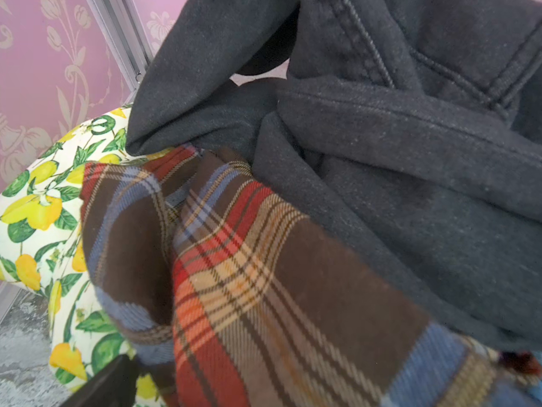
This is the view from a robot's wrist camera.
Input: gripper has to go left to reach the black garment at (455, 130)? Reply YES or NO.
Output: NO
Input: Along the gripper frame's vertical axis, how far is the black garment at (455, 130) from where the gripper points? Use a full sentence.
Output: For the arm to point straight at the black garment at (455, 130), its up/down shift in the gripper's own frame is 2.5 inches up.
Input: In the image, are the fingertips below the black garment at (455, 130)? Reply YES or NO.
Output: YES.
